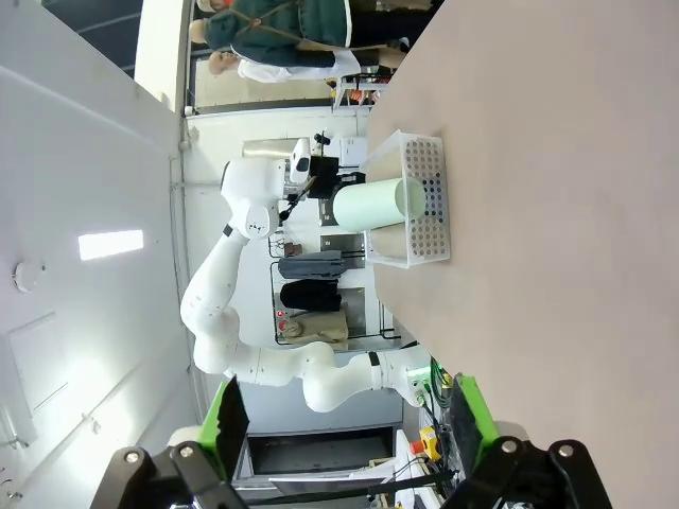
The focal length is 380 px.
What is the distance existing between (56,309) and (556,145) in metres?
2.395

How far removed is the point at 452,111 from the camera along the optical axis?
20.32 inches

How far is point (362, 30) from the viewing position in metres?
1.751

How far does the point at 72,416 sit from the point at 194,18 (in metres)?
4.316

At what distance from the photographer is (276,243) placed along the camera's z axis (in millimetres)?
4161

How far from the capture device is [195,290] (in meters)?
0.868

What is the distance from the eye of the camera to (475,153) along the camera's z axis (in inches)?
18.10

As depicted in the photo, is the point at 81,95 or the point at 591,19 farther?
the point at 81,95

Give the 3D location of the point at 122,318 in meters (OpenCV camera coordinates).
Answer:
(-1.706, 0.405, 2.652)

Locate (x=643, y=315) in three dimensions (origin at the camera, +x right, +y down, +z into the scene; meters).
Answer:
(0.211, 0.034, 0.209)

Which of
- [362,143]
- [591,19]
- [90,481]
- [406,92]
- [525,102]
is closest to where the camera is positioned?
[591,19]

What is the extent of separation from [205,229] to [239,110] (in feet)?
4.607

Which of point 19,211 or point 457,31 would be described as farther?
point 19,211

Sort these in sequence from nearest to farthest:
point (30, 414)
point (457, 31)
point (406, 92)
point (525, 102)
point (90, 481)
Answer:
point (525, 102) < point (457, 31) < point (406, 92) < point (30, 414) < point (90, 481)

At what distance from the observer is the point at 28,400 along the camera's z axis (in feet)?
4.636

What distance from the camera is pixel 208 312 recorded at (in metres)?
0.877

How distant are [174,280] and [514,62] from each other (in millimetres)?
4093

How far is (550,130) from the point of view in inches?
11.91

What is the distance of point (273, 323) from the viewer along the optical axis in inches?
170.13

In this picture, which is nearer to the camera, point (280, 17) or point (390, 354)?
point (390, 354)

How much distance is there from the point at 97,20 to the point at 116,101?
2.153 meters

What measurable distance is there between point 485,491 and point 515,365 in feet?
1.215

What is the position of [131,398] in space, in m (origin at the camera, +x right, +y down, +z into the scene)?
(-1.703, 1.065, 2.671)
